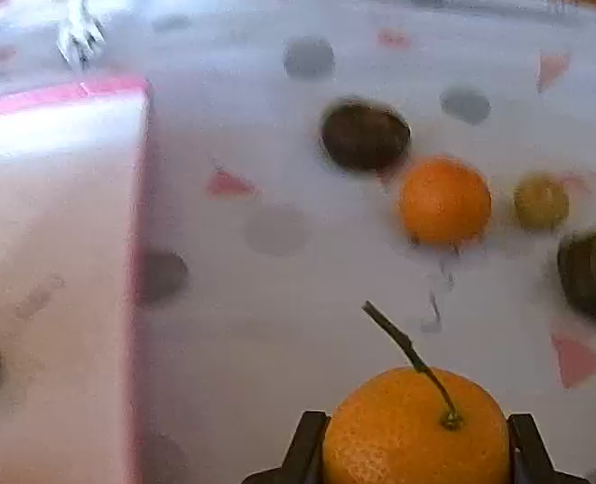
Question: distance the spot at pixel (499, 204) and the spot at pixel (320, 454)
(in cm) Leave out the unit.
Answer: 18.9

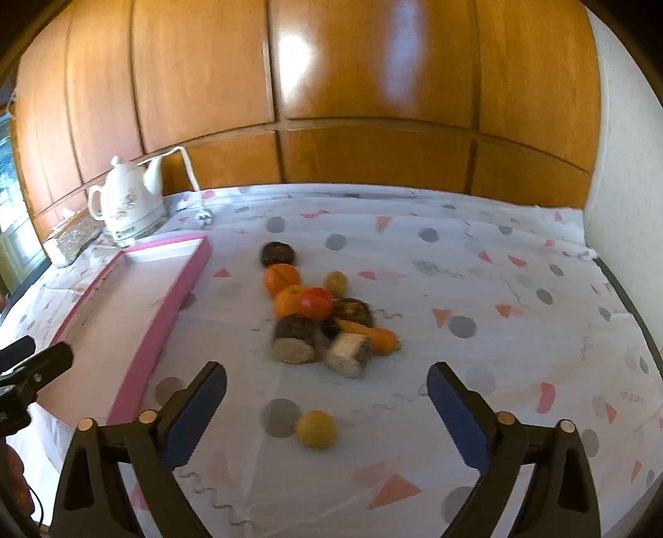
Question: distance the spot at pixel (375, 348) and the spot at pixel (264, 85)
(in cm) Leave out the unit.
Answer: 49.3

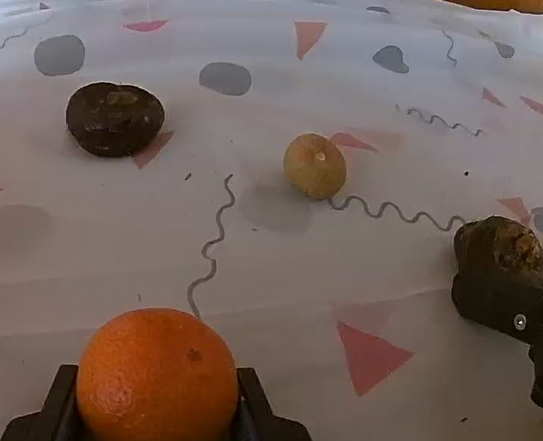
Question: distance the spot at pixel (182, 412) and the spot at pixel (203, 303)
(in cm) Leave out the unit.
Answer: 5.7

